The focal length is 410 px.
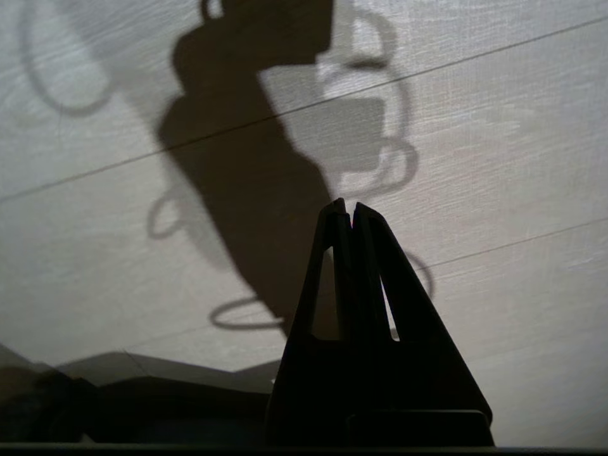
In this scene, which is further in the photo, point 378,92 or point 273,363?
point 273,363

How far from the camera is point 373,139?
1.011 feet

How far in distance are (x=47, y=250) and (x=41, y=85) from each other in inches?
5.68

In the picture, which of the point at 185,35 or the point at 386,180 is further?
the point at 386,180

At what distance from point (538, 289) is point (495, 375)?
176 mm

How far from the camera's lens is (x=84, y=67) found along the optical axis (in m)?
0.258

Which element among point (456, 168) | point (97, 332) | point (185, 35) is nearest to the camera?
point (185, 35)

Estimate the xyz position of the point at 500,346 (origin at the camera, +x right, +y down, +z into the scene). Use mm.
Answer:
(251, 151, 509)

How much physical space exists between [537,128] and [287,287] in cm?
25.9

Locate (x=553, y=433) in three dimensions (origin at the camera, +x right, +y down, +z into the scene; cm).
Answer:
(45.2, 37.3, 71.5)

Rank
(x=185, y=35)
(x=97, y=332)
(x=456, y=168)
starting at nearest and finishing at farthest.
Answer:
(x=185, y=35) < (x=456, y=168) < (x=97, y=332)

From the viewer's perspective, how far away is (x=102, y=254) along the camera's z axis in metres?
0.353

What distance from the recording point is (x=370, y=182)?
33.2 centimetres

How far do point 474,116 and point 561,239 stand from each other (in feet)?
0.605

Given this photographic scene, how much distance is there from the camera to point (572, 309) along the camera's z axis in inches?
18.66

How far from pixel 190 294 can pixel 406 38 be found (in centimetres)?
28.7

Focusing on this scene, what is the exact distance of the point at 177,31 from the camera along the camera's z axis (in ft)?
0.818

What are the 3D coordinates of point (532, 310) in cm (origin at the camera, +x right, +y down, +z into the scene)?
(26.8, 9.7, 46.6)

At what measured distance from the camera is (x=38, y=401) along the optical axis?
0.414 meters

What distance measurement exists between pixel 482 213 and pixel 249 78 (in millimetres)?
235

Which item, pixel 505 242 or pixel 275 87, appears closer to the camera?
pixel 275 87

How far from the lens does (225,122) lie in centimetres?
28.9

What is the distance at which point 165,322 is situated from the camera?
0.415 meters
